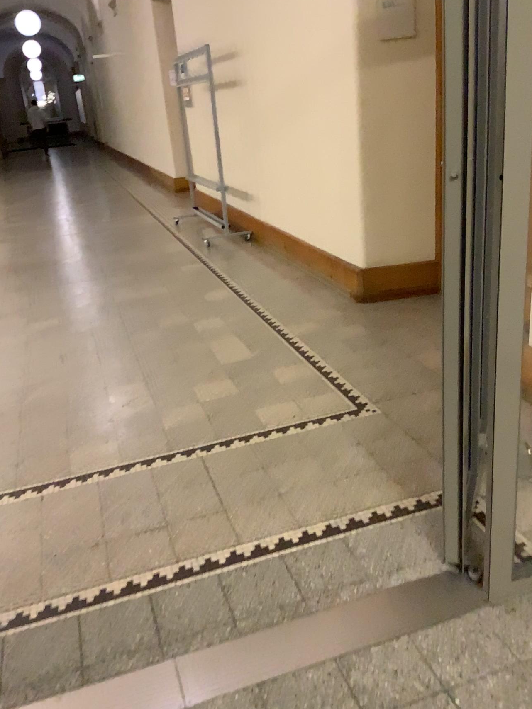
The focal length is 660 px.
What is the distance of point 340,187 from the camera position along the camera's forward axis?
4328 mm

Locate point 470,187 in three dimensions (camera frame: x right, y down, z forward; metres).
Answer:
(0.49, -0.40, 1.57)

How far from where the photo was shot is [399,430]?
104 inches

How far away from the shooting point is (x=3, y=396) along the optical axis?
3.35m

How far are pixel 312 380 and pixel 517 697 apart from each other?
1.86 meters

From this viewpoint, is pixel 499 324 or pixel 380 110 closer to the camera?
pixel 499 324

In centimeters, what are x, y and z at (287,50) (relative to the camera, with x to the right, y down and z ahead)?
(15, -218, 472)

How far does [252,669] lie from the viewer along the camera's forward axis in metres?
1.62

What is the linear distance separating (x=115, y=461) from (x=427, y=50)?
2.91 metres

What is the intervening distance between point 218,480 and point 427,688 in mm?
1116

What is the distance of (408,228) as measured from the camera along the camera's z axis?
164 inches

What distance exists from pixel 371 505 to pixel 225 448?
2.31 ft

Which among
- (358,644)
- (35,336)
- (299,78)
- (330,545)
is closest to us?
(358,644)

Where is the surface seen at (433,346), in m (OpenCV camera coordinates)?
(0.87, -0.04, 3.44)

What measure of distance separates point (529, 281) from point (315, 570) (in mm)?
1023

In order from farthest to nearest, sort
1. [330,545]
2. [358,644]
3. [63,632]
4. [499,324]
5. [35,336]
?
1. [35,336]
2. [330,545]
3. [63,632]
4. [358,644]
5. [499,324]

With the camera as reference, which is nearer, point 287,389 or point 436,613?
point 436,613

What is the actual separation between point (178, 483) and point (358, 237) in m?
2.27

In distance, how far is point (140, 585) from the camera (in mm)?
1945

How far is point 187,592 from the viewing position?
1906 millimetres

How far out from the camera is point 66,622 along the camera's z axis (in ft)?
6.00

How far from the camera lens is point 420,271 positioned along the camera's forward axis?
4.27 meters

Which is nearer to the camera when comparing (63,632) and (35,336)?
(63,632)
